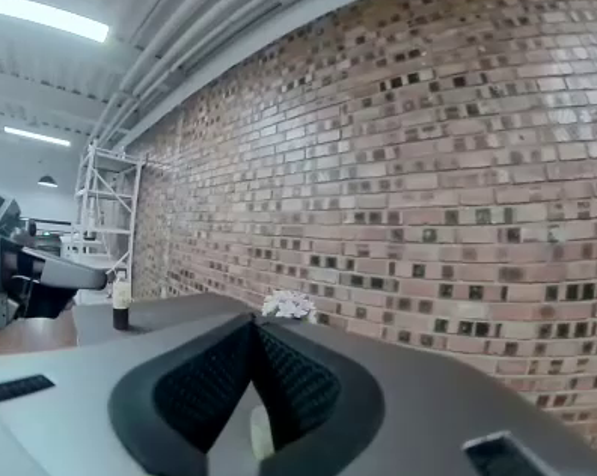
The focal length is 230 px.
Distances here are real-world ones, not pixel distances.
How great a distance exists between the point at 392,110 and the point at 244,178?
835 mm

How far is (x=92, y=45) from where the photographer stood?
1.099 m

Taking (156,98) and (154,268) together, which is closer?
(154,268)

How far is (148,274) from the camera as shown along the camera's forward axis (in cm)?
196.8

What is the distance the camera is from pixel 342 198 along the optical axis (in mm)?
937

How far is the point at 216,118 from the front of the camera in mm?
1424

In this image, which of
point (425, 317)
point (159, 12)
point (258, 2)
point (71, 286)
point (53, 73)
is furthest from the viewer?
point (53, 73)

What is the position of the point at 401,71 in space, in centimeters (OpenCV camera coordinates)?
(46.0, -65.8, 77.4)

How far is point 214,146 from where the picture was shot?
55.81 inches

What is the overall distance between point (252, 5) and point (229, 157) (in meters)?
0.995

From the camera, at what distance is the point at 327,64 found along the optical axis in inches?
37.40

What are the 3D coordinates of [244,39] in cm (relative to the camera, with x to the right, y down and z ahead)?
(-34.1, -147.8, 127.9)

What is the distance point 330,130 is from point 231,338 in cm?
102.2

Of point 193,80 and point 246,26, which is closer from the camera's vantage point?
point 246,26

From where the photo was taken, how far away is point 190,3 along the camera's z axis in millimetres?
851

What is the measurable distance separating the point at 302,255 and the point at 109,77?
10.751ft

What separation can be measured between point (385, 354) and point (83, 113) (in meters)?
4.308

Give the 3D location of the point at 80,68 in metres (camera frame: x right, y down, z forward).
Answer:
(-2.601, -2.024, 1.479)

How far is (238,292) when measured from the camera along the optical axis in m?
1.253

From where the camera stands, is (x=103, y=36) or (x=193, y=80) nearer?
(x=103, y=36)

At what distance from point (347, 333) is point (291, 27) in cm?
168.2

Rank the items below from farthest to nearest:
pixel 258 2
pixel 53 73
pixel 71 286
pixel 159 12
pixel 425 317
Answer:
pixel 53 73 > pixel 159 12 > pixel 258 2 > pixel 425 317 > pixel 71 286

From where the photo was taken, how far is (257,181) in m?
1.193
